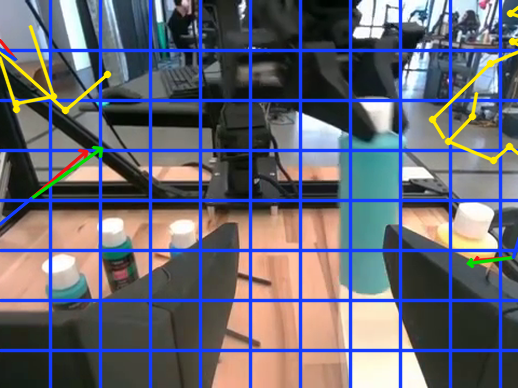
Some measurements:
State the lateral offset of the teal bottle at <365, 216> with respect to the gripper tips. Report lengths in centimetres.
The left-right offset of the teal bottle at <365, 216> with respect to the end effector is 5.0 centimetres to the right.

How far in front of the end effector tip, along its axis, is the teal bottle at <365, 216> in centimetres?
Along the tool axis, the teal bottle at <365, 216> sits beyond the tool tip by 14.5 centimetres.

